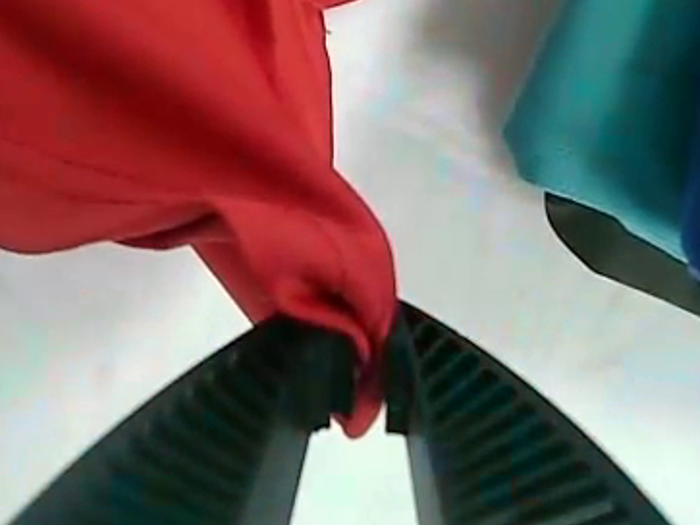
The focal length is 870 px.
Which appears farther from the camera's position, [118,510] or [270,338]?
[270,338]

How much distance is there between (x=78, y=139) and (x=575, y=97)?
9.3 cm

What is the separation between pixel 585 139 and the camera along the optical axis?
16.7 centimetres

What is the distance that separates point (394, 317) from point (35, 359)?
0.387ft

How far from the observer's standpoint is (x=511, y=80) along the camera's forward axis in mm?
220

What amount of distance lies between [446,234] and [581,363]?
0.052 m

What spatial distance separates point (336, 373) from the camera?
13.0cm

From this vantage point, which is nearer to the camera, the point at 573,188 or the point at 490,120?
the point at 573,188

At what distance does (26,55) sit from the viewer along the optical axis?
133 millimetres

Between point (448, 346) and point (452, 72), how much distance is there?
0.365ft

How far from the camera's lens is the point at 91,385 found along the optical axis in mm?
222

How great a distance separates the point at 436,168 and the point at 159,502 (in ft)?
0.472

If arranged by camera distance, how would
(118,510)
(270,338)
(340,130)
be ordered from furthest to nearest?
1. (340,130)
2. (270,338)
3. (118,510)

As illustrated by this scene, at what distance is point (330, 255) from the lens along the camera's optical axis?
0.441 ft

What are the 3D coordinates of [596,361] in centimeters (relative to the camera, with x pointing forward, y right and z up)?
(23.6, 6.7, -2.7)

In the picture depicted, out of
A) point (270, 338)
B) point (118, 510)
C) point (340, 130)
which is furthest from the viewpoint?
point (340, 130)

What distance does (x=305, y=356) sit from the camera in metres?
0.121

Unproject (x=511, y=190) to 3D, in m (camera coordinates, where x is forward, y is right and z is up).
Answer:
(0.225, 0.042, 0.019)

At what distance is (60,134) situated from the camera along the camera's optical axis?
13.8 centimetres

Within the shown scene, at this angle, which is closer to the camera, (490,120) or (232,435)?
(232,435)

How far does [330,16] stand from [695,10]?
8.7 cm

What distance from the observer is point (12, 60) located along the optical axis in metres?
0.134

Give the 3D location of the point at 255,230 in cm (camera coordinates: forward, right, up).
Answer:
(13.2, -1.4, 0.5)
